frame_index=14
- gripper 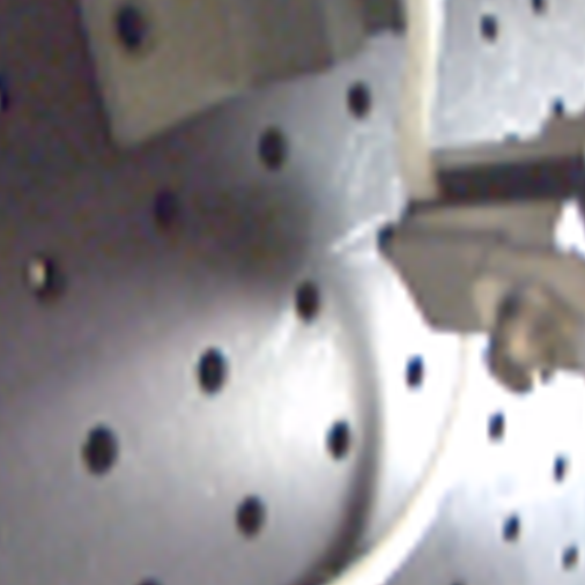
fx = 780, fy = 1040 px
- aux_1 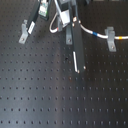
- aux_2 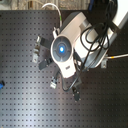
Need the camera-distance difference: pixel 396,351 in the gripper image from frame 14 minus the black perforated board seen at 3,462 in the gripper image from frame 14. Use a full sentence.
The difference in camera distance, pixel 396,351 in the gripper image from frame 14 minus the black perforated board seen at 3,462 in the gripper image from frame 14, is 52mm.
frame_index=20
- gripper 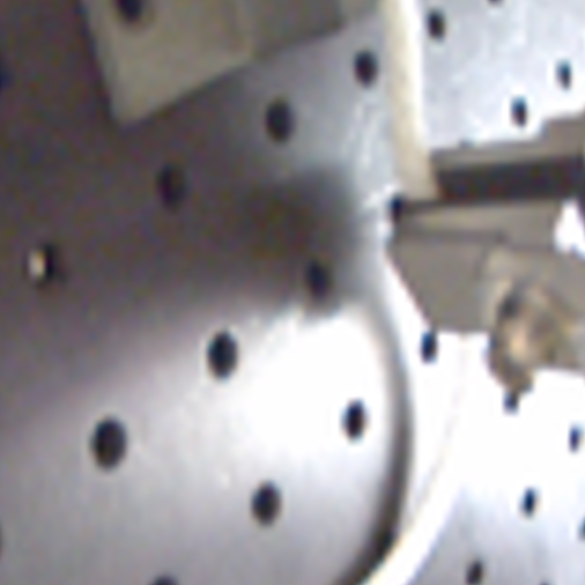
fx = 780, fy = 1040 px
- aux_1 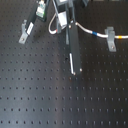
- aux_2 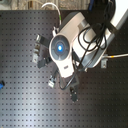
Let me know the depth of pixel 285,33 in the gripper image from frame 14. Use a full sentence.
The camera is separated from pixel 285,33 in the gripper image from frame 14 by 128mm.
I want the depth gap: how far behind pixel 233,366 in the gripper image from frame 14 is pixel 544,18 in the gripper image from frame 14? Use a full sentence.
Relative to pixel 233,366 in the gripper image from frame 14, pixel 544,18 in the gripper image from frame 14 is further back by 58mm.
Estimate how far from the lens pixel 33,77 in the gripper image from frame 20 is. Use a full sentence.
Pixel 33,77 in the gripper image from frame 20 has a depth from the camera of 113mm.
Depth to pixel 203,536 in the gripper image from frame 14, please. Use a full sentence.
From where the picture was taken, pixel 203,536 in the gripper image from frame 14 is about 143mm away.
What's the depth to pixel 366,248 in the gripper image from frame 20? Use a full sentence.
The camera is separated from pixel 366,248 in the gripper image from frame 20 by 157mm.
